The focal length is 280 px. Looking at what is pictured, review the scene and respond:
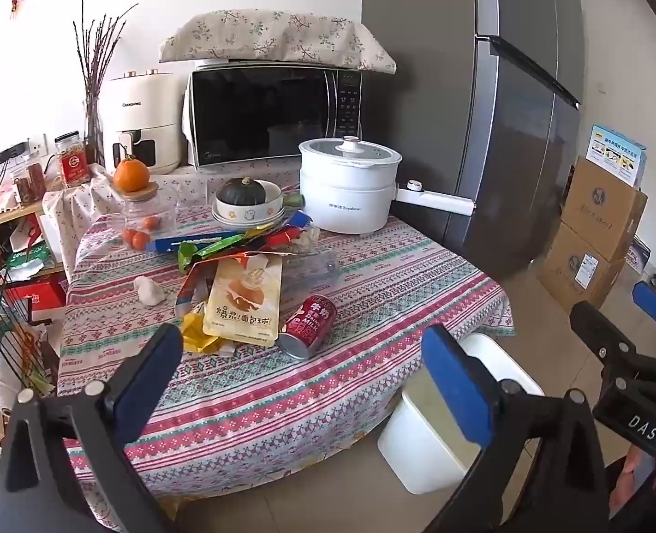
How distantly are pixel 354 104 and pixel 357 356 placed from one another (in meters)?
0.65

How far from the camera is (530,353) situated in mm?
744

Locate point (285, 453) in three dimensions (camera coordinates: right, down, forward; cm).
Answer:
(-4.5, 22.3, 28.2)

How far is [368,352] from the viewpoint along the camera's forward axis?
379 millimetres

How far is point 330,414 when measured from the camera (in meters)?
0.30

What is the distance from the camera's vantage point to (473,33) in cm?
44.4

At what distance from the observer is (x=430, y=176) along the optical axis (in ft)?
2.50

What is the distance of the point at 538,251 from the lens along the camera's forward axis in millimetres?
1131

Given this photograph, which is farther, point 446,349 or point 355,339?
point 355,339

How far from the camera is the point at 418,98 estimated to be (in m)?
0.70

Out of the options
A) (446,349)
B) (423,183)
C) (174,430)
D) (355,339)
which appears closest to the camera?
(446,349)

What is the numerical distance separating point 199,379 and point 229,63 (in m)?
0.64

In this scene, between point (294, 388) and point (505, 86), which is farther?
point (505, 86)

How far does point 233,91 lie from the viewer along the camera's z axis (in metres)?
0.54

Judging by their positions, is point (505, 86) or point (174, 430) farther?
point (505, 86)

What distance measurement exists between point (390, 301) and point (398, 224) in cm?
30.2

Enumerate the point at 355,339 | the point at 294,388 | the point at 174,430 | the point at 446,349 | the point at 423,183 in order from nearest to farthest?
the point at 446,349 < the point at 174,430 < the point at 294,388 < the point at 355,339 < the point at 423,183

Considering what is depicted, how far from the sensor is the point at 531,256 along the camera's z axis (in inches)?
43.54

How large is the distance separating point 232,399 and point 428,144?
78.3 centimetres

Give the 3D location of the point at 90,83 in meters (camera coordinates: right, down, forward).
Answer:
(-0.696, -0.535, 0.478)

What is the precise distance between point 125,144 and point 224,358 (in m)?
0.57

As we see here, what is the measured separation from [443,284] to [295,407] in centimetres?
35.8

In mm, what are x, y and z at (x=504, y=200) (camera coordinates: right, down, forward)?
(530, -181, 708)
